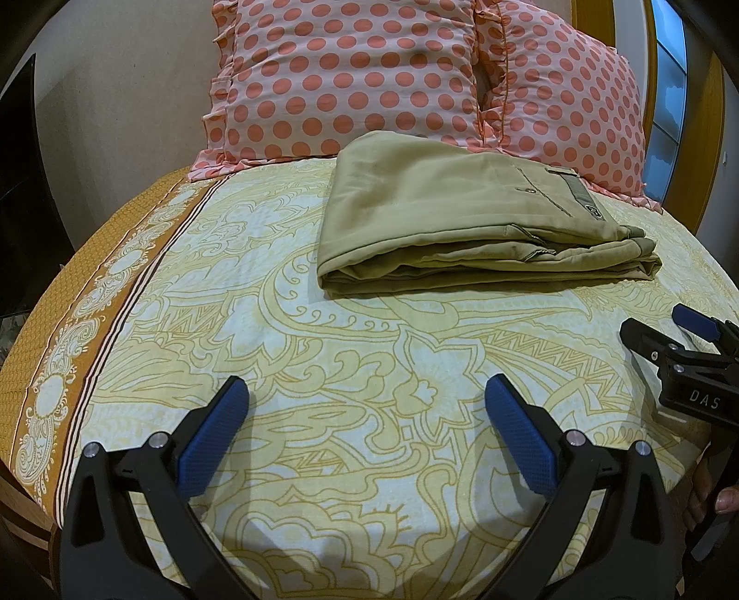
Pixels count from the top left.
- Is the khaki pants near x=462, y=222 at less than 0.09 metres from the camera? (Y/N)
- N
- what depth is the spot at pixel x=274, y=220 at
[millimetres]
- about 227 millimetres
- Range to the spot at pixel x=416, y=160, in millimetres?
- about 258 millimetres
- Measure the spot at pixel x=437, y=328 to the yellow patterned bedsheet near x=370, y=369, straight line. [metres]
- about 0.042 metres
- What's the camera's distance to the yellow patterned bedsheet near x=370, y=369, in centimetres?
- about 12.3 centimetres
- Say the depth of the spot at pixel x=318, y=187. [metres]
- about 0.276 metres
